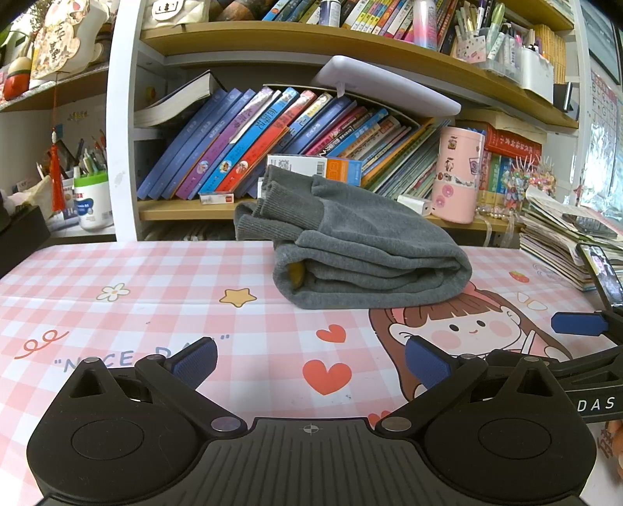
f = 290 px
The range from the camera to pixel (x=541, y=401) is 5.2 cm.
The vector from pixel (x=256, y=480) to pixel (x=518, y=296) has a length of 38.5 cm.
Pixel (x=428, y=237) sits 28.7 cm from the camera.
